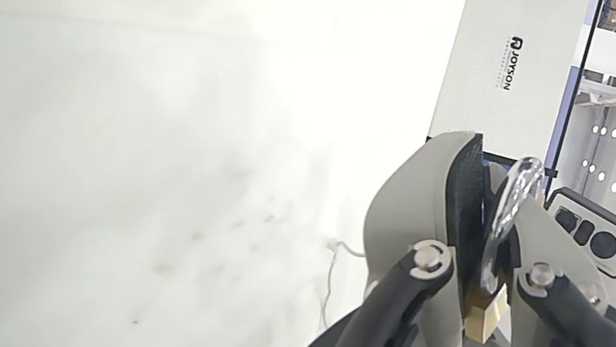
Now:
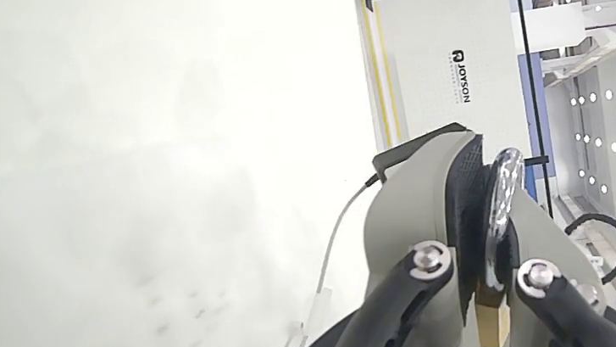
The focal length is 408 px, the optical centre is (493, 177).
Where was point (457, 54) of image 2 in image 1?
[515, 41]
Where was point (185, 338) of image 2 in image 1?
[250, 239]
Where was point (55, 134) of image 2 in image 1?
[238, 0]
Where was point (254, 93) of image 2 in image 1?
[383, 22]
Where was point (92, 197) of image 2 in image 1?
[241, 76]
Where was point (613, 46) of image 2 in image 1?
out of view
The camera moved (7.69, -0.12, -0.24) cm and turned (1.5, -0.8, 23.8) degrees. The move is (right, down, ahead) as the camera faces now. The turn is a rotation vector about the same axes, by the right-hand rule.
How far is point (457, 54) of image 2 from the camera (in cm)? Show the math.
Same point in image 1: (515, 41)
Lens distortion: small
With the camera's turn undone = (515, 41) rotated by (-1.5, 0.8, -23.8) degrees = (466, 54)
Parallax in x = 466 − 457 = 9 px, too small to triangulate
Depth by eye ≈ 307.6 cm
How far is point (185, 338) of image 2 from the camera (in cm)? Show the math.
Same point in image 1: (250, 239)
Lens distortion: too large to triangulate
Depth by eye ≈ 24.1 cm
